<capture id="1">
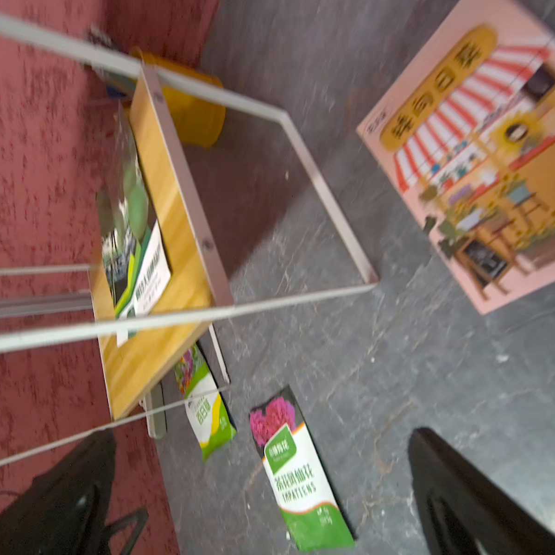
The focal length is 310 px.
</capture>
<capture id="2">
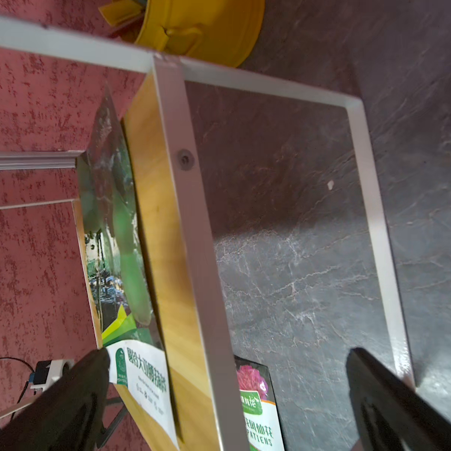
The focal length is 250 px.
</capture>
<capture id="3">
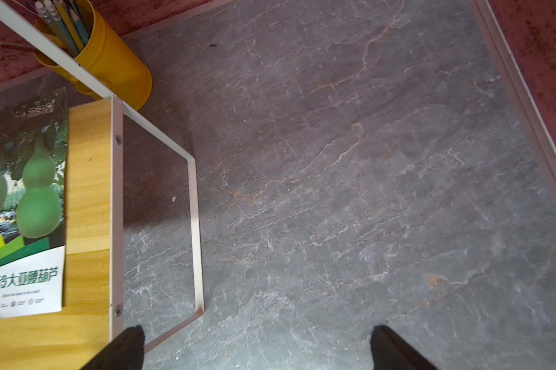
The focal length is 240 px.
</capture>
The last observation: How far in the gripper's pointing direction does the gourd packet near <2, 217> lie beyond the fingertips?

Around 4.4 inches forward.

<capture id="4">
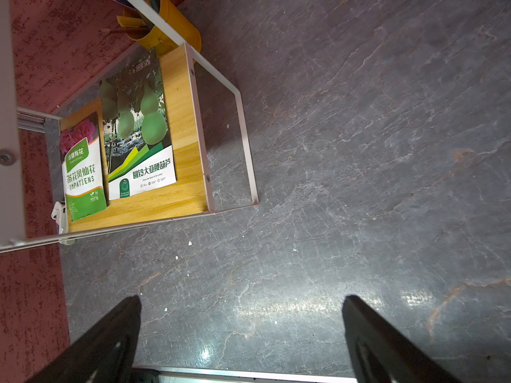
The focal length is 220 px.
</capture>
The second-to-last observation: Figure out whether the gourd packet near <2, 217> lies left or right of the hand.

Left, that's it.

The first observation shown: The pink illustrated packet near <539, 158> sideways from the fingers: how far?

Something like 6.5 inches right.

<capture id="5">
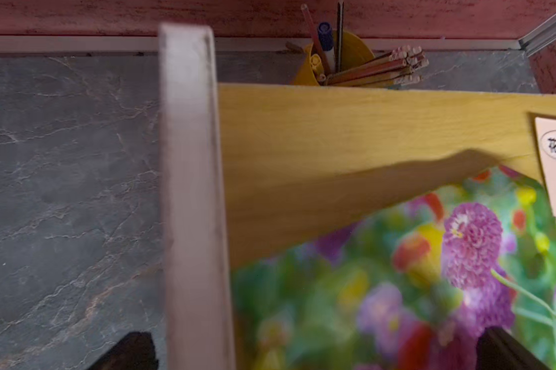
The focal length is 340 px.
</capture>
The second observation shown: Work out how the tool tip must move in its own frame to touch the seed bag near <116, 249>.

That's 2.7 inches left, 0.1 inches up and 2.8 inches forward.

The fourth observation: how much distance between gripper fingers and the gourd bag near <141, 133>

Approximately 10.5 inches.

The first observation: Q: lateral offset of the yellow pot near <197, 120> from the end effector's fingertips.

Best guess: 3.3 inches left.

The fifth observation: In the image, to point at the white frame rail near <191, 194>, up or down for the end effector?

I'd say up.

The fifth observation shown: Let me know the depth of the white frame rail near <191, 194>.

Roughly 2.7 inches.

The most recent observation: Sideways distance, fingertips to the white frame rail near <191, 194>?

About 1.0 inches left, I think.

